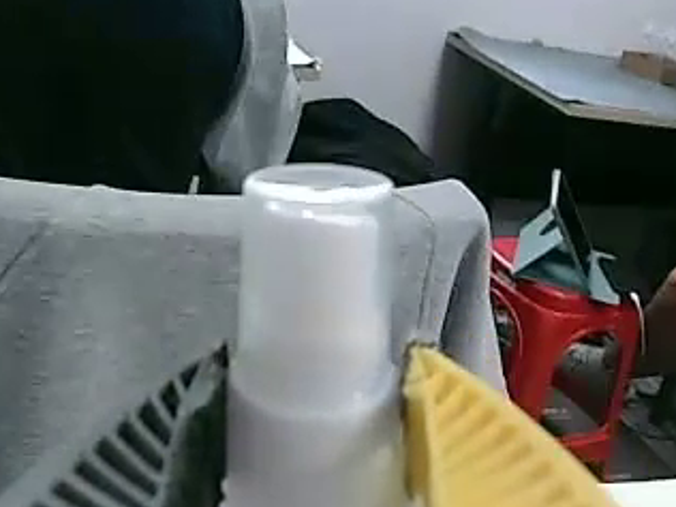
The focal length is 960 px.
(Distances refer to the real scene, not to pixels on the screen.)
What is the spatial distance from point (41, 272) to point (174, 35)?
0.43 meters

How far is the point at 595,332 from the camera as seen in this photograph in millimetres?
1948

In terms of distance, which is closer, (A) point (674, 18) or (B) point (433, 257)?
(B) point (433, 257)

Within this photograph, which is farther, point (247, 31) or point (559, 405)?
point (559, 405)

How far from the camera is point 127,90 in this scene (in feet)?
2.94

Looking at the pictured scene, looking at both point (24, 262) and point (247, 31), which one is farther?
point (247, 31)

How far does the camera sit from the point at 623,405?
7.326 ft

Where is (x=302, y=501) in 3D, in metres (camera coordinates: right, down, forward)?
(-0.004, 0.031, 0.125)

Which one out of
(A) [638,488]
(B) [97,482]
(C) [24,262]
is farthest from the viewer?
(A) [638,488]

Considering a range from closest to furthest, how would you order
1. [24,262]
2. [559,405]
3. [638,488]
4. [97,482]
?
[97,482]
[24,262]
[638,488]
[559,405]

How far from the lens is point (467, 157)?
2841 mm

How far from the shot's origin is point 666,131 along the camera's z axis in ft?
8.22

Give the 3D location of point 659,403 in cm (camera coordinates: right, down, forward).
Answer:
(73.3, 33.8, 224.6)

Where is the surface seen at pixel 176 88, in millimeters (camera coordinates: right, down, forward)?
(-155, -158, 914)

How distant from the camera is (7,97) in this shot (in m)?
0.87

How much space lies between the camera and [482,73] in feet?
9.06

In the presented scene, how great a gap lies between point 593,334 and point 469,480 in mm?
1943

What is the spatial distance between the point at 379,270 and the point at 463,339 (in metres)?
0.56

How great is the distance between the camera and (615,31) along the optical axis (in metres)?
2.80

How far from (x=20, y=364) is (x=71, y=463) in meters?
0.46

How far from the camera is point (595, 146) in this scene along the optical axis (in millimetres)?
2513

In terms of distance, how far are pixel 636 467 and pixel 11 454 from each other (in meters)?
1.74
